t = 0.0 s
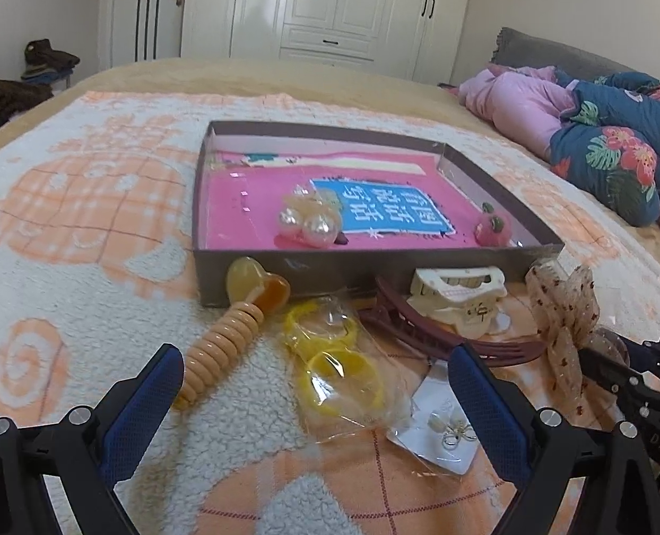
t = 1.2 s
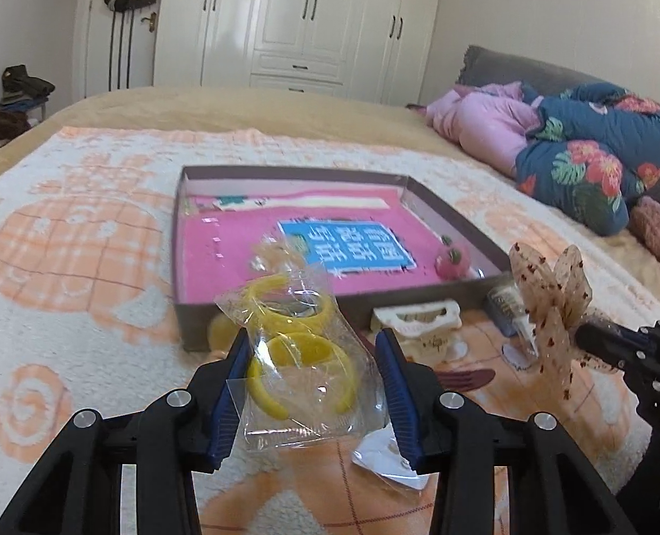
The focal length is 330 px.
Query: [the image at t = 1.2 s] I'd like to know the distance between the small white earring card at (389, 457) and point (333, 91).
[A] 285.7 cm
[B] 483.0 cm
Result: A
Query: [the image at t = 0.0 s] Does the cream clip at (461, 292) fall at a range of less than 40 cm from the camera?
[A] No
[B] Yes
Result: B
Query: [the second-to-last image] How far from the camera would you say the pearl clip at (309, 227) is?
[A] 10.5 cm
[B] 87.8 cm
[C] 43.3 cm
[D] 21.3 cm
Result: D
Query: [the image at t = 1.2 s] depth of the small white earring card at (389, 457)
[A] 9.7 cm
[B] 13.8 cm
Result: B
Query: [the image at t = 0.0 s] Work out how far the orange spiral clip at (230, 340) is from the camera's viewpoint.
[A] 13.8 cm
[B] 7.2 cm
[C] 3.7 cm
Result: A
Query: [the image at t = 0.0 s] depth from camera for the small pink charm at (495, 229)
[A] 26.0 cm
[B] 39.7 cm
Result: A
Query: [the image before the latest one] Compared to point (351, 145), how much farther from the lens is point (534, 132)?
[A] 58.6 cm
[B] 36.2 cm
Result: B
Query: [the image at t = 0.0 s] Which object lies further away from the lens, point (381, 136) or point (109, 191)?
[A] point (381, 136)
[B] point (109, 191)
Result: A
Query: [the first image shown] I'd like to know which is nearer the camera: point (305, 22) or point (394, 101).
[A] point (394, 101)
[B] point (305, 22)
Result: A
